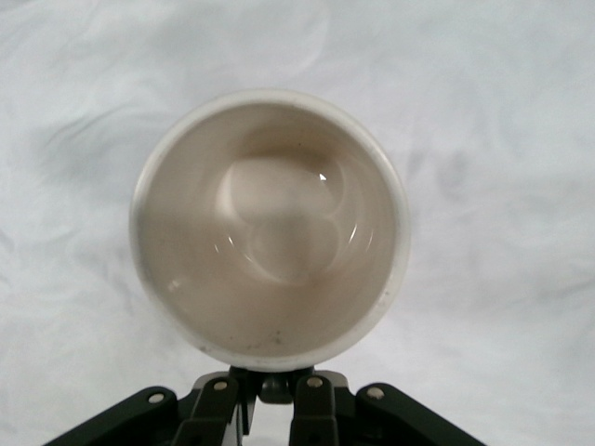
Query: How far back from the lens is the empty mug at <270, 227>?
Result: 0.202 meters.
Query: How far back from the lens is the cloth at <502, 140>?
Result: 0.274 meters.
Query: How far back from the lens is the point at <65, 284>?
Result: 0.351 meters.
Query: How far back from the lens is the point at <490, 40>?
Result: 0.265 meters.
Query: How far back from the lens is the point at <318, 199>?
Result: 0.200 meters.
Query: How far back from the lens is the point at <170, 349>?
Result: 0.340 meters.
